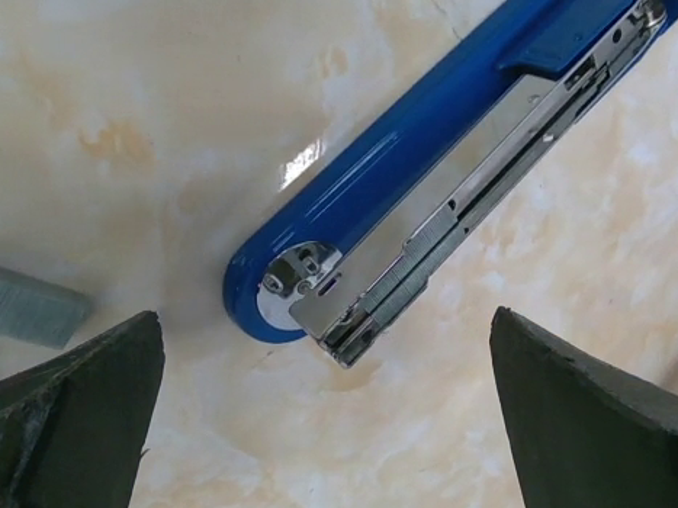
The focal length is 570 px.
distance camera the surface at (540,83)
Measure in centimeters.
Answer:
15.8 centimeters
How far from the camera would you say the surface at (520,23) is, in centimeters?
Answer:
16.3 centimeters
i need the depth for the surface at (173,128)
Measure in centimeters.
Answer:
13.4 centimeters
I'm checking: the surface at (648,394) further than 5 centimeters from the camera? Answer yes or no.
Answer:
Yes
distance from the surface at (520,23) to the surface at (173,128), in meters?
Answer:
0.103 meters
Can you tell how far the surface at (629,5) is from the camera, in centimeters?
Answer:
15.5 centimeters
